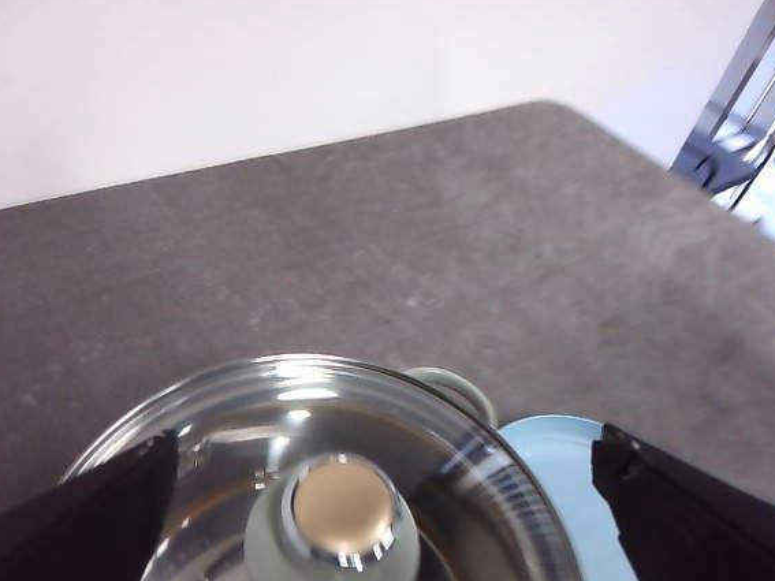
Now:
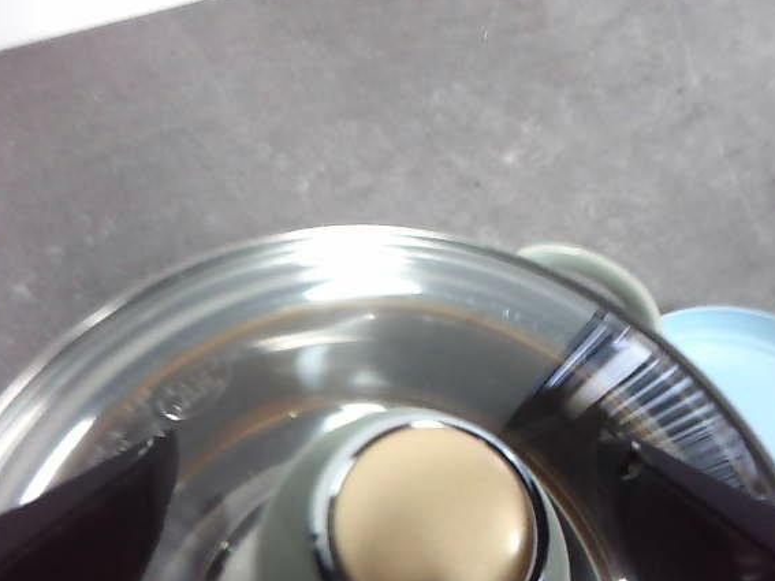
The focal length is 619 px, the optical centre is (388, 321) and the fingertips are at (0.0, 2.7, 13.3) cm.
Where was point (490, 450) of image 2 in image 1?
[375, 473]
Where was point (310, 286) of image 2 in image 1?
[265, 393]
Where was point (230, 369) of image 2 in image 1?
[210, 450]
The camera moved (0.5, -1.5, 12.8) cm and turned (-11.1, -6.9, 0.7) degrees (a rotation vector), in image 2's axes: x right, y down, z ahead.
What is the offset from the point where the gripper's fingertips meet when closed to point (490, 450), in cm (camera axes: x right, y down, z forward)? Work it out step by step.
Same point in image 1: (375, 473)
Lens distortion: small
Corrected for the turn = (375, 473) rotated by (11.1, 6.9, -0.7) degrees = (450, 350)
Shift in y = 350 − 450 = -100 px
Pixels from centre = 350 − 321 = 29 px
Depth = (focal length × move down − pixels from centre × move ahead) ÷ shift = (619 × (-1.5) − 29 × 12.8) ÷ (-100) = (-928.5 − 371.2) ÷ (-100) = -1299.7 ÷ (-100) = 13.0 cm
Right of the camera = (x − centre x) × depth ÷ focal length = (490 − 388) × 13.0 ÷ 619 = 2.1 cm
Down from the camera = (y − centre y) × depth ÷ focal length = (450 − 321) × 13.0 ÷ 619 = 2.7 cm
Offset = (right, down, depth) − fingertips = (2.1, 2.7, 13.0) − (0.0, 2.7, 13.3) = (2.1, 0.0, -0.3) cm
Between the fingers? maybe
